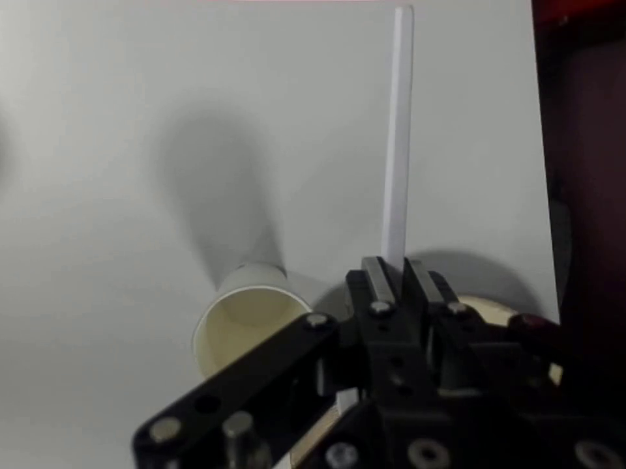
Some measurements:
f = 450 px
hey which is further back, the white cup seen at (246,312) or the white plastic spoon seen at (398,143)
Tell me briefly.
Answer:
The farther one is the white cup.
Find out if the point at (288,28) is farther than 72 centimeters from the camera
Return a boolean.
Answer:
False
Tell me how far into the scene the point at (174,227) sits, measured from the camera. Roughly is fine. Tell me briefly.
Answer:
Looks like 33 centimeters.
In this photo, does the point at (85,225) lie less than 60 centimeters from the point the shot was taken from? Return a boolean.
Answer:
True
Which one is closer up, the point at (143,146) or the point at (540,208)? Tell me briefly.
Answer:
The point at (143,146), I think.
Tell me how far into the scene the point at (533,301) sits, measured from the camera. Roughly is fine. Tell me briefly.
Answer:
38 centimeters from the camera.
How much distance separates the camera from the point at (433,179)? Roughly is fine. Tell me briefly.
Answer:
Roughly 35 centimeters from the viewpoint.
